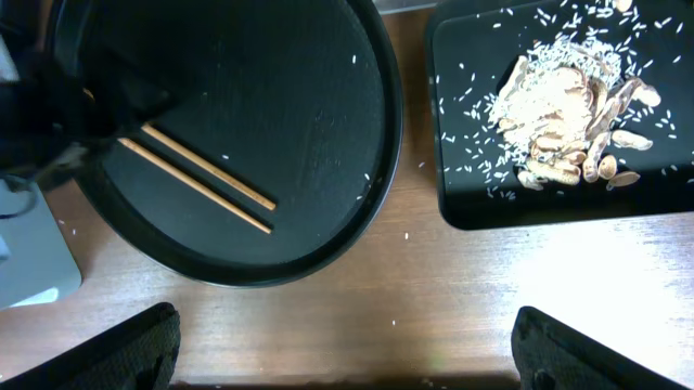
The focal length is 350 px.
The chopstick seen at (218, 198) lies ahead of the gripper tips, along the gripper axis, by twenty-seven centimetres.
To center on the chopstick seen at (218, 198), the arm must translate left.
